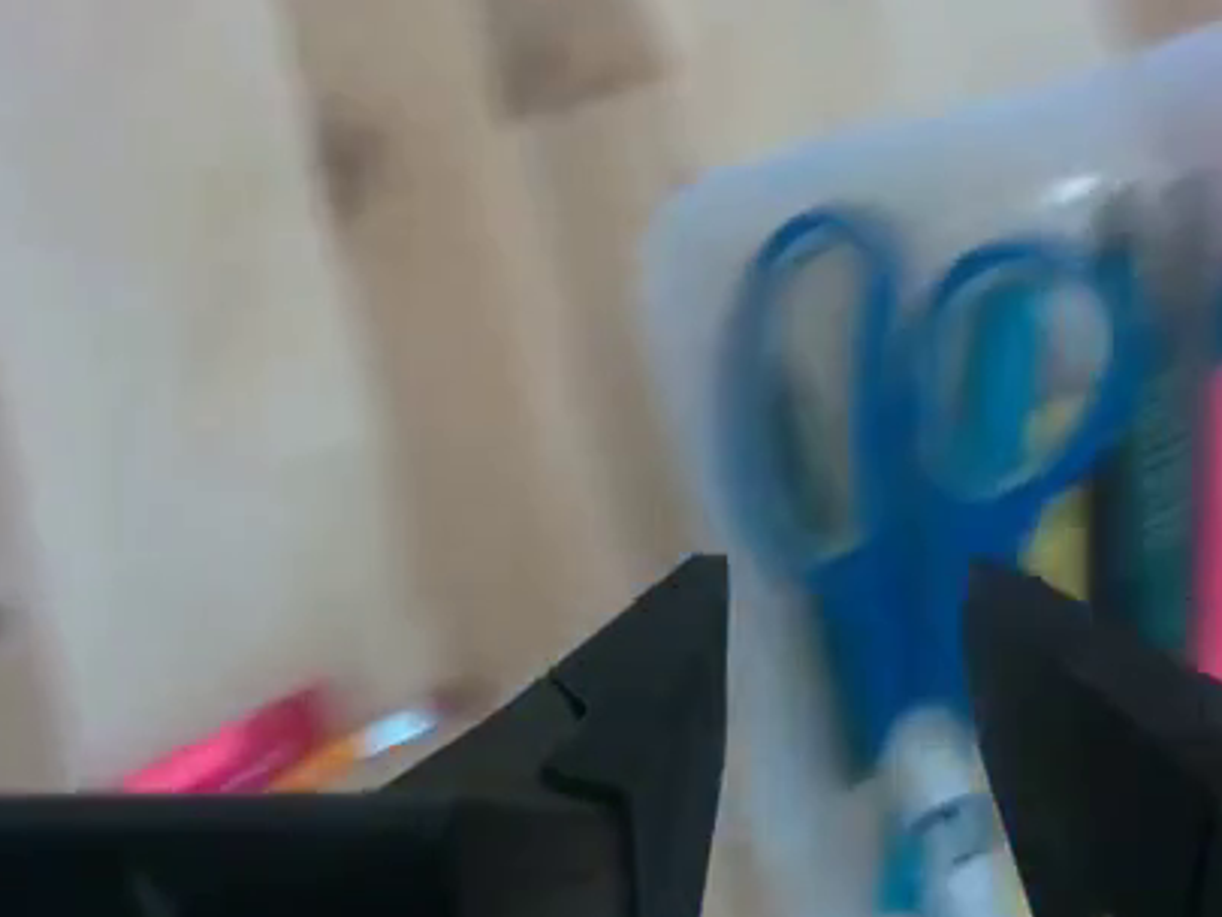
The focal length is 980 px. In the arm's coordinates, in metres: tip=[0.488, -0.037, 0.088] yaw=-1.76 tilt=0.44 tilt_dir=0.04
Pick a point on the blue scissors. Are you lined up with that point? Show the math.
Blue scissors: pixel (948, 499)
Going straight down, the gripper lands at: (850, 553)
Error right in the picture ≈ 0.019 m
Error up in the picture ≈ 0.010 m
Picture right, in the arm's axes = (cos(yaw), sin(yaw)) = (cos(-1.76), sin(-1.76)) = (-0.188, -0.982)
Picture up, in the arm's axes = (-sin(yaw), cos(yaw)) = (0.982, -0.188)
Move = error right * picture right + error up * picture up = 0.019 * (-0.188, -0.982) + 0.010 * (0.982, -0.188) = (0.006, -0.021) m
Goal = tip + move = (0.488, -0.037) + (0.006, -0.021) = (0.494, -0.058) m
Distance to move = sqrt(0.006^2 + (-0.021)^2) = 0.022 m
Lined up (within 0.02 m)? 0.022 >= 0.02, so no
